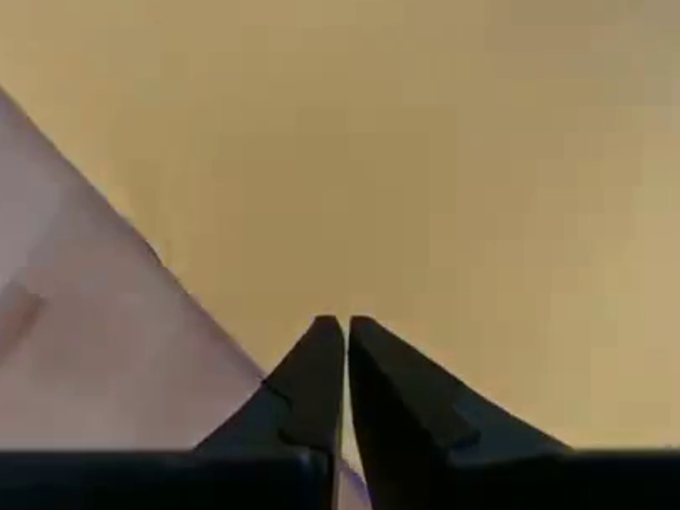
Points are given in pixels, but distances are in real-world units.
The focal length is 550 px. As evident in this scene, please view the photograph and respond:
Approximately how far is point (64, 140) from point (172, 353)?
0.063m

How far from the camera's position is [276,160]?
0.494 ft

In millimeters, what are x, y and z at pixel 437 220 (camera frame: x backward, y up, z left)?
(-165, 10, -29)

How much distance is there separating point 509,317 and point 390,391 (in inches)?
4.27

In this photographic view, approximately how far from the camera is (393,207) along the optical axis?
16.1 centimetres

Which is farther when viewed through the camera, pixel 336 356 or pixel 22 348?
pixel 22 348

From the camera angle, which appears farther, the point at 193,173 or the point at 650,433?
the point at 650,433

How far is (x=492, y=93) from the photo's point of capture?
169mm

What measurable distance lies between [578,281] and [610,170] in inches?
1.48

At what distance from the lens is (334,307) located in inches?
6.18

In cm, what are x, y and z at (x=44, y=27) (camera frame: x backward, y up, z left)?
(-13.3, 5.8, 7.6)

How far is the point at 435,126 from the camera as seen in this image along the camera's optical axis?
16.4 cm

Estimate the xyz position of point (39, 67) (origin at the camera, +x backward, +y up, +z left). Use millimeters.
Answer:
(-133, 48, 77)

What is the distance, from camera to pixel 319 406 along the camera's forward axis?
67 mm

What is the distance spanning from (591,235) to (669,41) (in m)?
0.071

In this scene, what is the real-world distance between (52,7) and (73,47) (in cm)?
1.1

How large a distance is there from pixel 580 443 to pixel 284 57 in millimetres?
152

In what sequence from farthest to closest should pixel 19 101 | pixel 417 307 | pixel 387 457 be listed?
1. pixel 417 307
2. pixel 19 101
3. pixel 387 457

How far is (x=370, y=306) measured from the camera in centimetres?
16.0

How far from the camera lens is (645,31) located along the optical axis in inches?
7.26

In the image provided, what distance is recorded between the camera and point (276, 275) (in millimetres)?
152

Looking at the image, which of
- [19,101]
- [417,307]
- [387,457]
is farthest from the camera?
[417,307]
